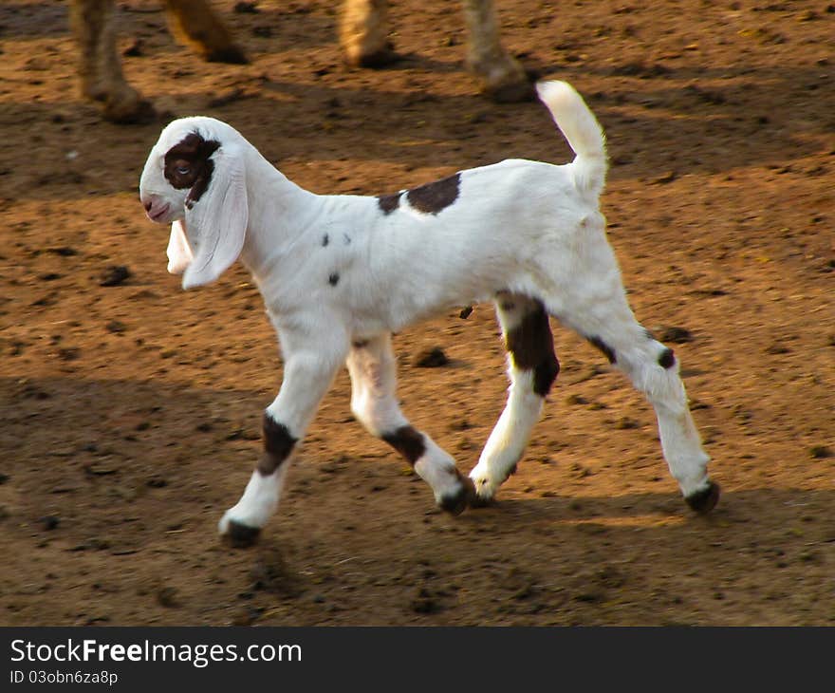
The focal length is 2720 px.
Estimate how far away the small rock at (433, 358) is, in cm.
1446.1
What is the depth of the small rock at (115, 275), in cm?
1635.9
